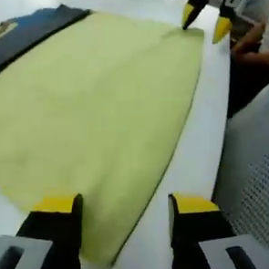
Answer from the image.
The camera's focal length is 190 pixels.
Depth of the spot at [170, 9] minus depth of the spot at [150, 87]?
0.195m more distance.
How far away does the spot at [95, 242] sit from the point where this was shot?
It's roughly 0.111m from the lens.
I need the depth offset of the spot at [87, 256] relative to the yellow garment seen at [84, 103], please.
About -0.079m.
